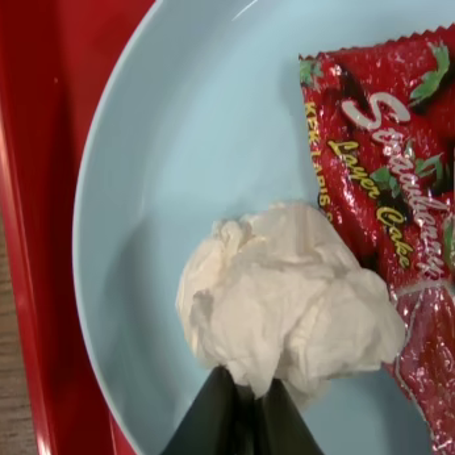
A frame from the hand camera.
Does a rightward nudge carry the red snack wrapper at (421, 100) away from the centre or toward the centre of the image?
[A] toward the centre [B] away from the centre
[B] away from the centre
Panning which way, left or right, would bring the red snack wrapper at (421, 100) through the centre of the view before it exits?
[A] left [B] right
[B] right
